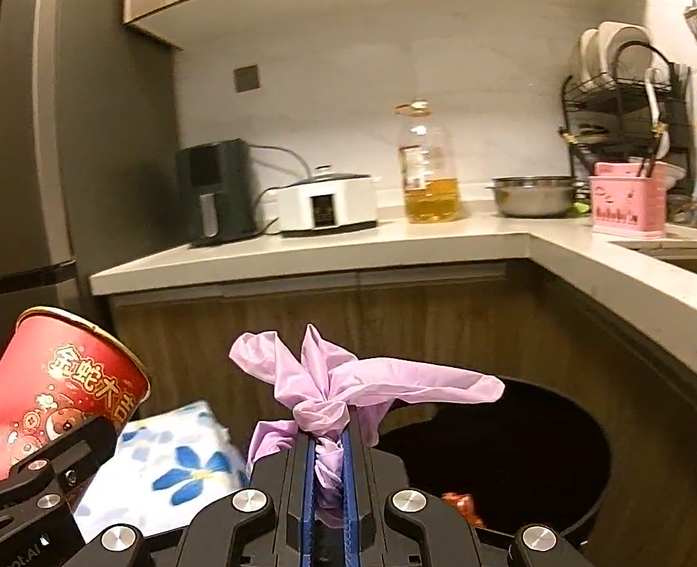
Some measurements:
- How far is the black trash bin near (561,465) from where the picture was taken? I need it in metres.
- ~0.306 m
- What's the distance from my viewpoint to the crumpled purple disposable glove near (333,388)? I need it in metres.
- ~0.127 m
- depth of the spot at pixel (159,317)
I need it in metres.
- ~0.897 m
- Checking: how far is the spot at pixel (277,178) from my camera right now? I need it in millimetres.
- ~1336 mm
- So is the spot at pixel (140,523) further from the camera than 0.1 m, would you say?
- Yep
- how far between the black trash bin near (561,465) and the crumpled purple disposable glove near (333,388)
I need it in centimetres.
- ~28.9 cm
